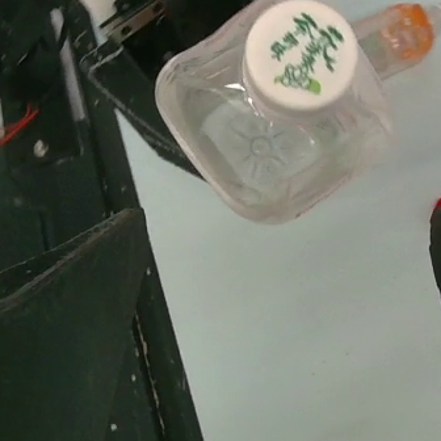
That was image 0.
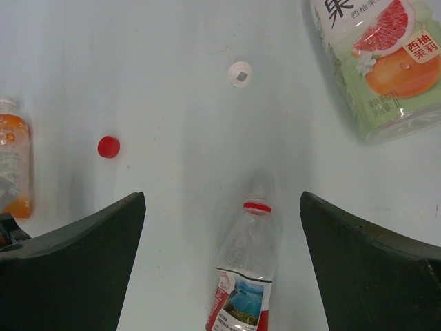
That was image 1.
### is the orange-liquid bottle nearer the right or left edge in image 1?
Left.

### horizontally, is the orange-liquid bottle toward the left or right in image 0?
Right.

